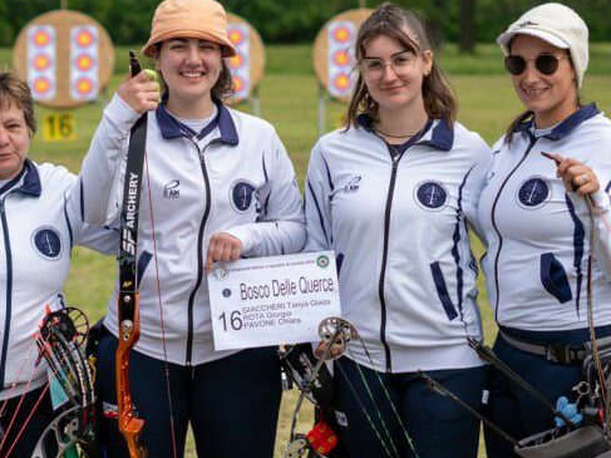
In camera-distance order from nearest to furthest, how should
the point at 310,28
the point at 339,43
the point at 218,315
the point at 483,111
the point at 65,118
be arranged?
the point at 218,315 → the point at 65,118 → the point at 339,43 → the point at 483,111 → the point at 310,28

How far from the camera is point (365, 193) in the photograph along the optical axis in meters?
3.28

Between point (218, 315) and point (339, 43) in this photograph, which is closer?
point (218, 315)

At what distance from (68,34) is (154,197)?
14.1 meters

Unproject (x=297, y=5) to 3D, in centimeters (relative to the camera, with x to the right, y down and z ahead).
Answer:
(-41, -1124, 7076)

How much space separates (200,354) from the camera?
3291 millimetres

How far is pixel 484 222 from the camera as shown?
3275mm

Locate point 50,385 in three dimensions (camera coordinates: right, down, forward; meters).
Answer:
(-0.64, 0.40, 3.47)

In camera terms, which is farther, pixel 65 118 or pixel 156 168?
pixel 65 118

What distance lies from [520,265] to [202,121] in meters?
0.81

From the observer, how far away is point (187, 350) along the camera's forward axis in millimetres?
3279

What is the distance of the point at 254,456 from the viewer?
3.34 meters

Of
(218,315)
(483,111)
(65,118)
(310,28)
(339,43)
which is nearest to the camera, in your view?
(218,315)

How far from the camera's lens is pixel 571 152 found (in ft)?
10.4

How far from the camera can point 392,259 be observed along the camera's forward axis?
3.26 m

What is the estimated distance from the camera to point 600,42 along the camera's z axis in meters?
66.9

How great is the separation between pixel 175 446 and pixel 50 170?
0.82m

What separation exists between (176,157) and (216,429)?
2.14 ft

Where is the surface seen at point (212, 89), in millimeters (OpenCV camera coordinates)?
(-224, -334, 3352)

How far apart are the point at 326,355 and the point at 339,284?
0.20 metres

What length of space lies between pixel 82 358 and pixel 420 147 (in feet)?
3.11

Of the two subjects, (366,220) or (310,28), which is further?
(310,28)

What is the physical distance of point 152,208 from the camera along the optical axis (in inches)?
128
